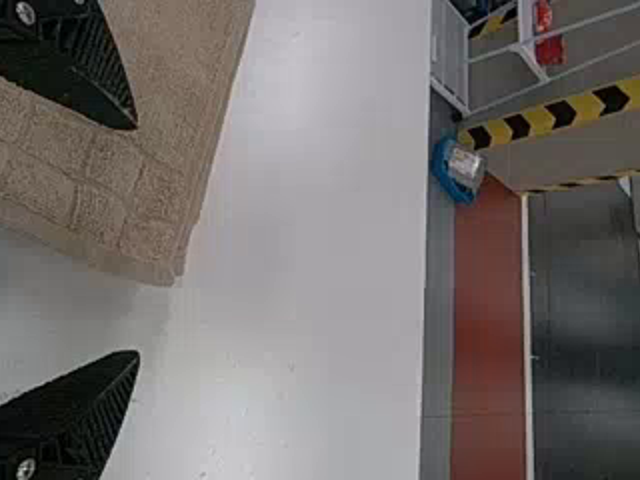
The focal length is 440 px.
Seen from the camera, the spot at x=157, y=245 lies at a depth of 24 cm.
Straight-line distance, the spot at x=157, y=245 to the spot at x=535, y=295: 299 cm.
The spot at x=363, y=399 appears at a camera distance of 35 cm.
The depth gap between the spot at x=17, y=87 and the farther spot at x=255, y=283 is 9 cm.
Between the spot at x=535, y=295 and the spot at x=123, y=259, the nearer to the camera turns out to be the spot at x=123, y=259.
